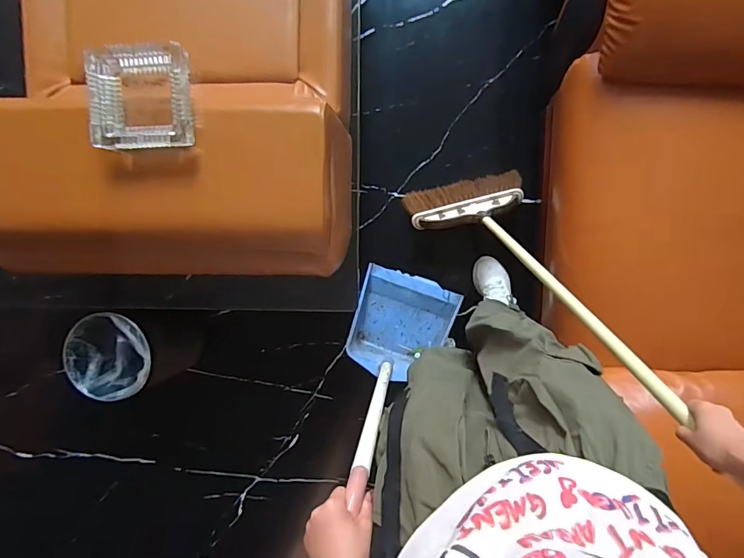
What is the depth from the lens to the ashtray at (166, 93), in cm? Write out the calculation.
Opposite edges: (87, 96), (191, 96)
Actual size across the line of sight ~ 19.7 cm
Size in the image = 191 - 87 = 104 px
Focal length ~ 440 px
Depth = focal length * actual size / size in the image = 440 * 19.7 / 104 = 83.3 cm
